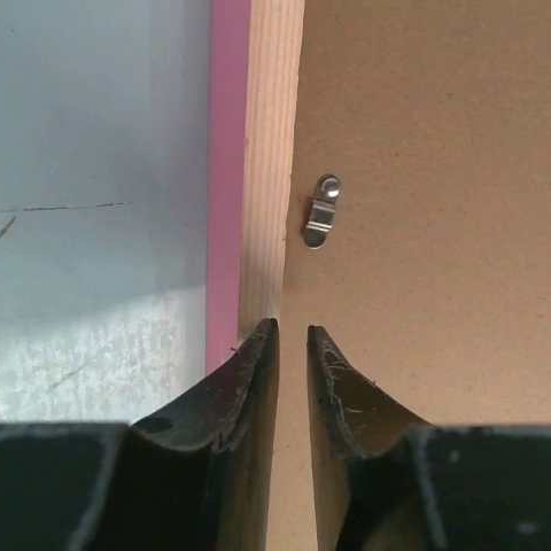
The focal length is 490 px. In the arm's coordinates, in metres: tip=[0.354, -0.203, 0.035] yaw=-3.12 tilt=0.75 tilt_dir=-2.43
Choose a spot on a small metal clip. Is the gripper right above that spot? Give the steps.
Small metal clip: pixel (318, 229)
Where the gripper would land: (241, 302)
Gap right in the image ≈ 0.026 m
Gap up in the image ≈ 0.024 m
Image right, in the arm's axes = (cos(yaw), sin(yaw)) = (cos(-3.12), sin(-3.12)) = (-1.000, -0.022)
Image up, in the arm's axes = (-sin(yaw), cos(yaw)) = (0.022, -1.000)
Move = gap right * image right + gap up * image up = 0.026 * (-1.000, -0.022) + 0.024 * (0.022, -1.000) = (-0.025, -0.025) m
New position = tip + move = (0.354, -0.203) + (-0.025, -0.025) = (0.329, -0.228) m
Length of the move = sqrt((-0.025)^2 + (-0.025)^2) = 0.035 m
Lined up (within 0.02 m)? 0.035 >= 0.02, so no
